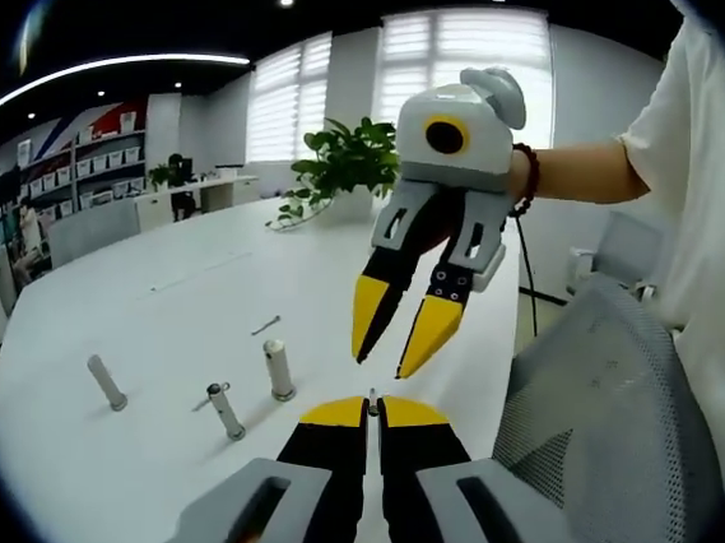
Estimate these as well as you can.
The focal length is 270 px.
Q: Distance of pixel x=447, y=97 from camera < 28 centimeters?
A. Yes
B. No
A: A. Yes
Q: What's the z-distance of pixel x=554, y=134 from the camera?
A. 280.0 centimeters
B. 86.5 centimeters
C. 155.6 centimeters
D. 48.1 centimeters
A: C. 155.6 centimeters
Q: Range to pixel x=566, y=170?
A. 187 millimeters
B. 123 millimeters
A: A. 187 millimeters
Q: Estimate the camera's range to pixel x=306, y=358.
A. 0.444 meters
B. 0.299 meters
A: B. 0.299 meters
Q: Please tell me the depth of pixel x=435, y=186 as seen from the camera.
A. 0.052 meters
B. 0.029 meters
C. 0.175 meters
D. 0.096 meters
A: C. 0.175 meters
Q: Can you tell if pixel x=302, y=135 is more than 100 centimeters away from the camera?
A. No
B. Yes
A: B. Yes
